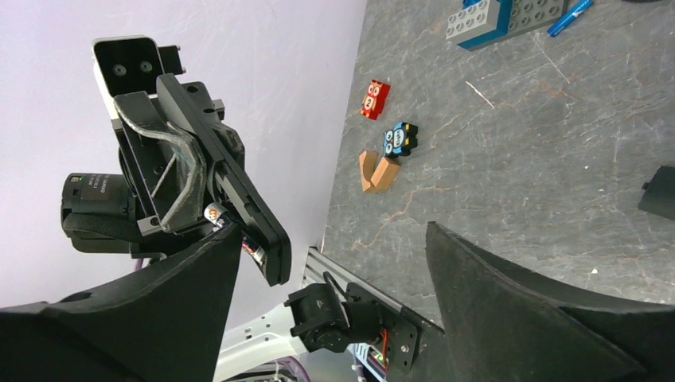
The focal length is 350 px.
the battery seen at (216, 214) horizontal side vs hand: Left.
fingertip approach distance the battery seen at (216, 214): 17 millimetres.
